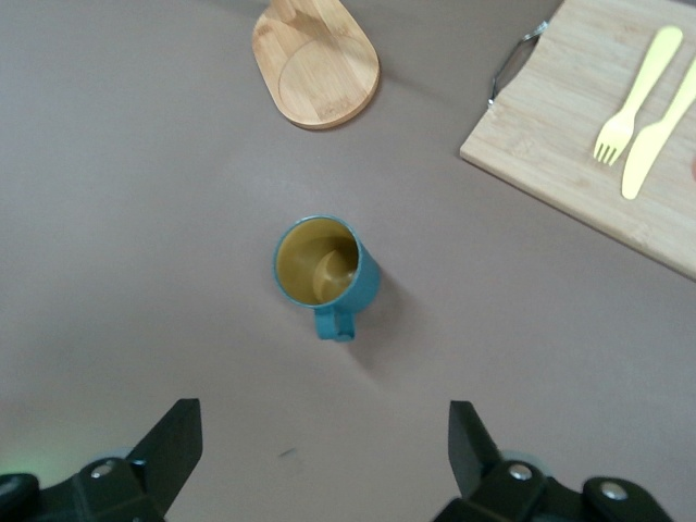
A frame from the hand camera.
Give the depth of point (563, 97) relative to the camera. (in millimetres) 424 mm
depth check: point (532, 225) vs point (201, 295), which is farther Point (201, 295)
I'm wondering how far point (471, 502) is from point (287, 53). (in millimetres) 562 mm
